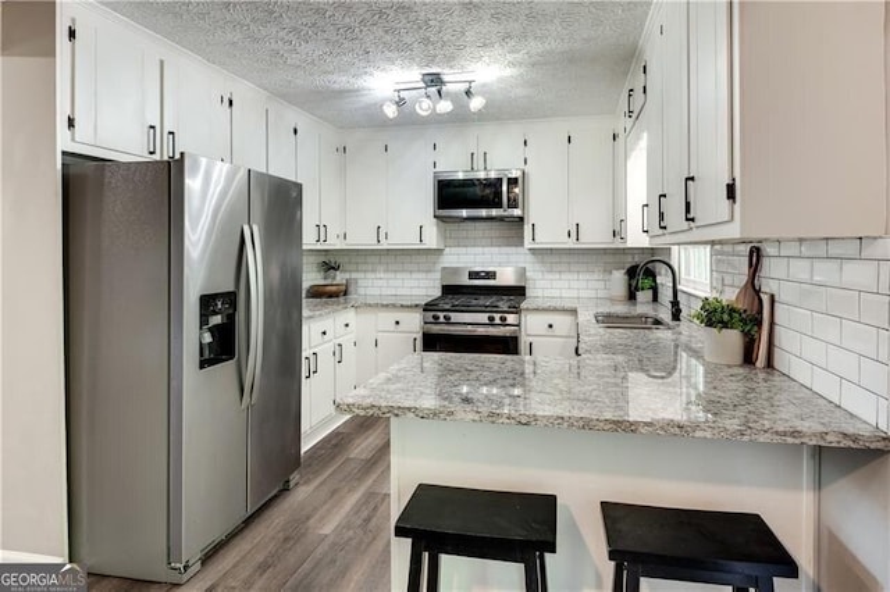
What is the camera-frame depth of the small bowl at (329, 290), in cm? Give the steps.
Edge pixels: (305, 292), (347, 289)
Physical span across the line of sight ≈ 36.5 cm
Span in pixels = √((347 − 305)² + (292 − 289)²) = 42 px
Focal length ≈ 530 px
Depth = focal length × physical span / span in pixels = 530 × 36.5 / 42 = 460.6 cm
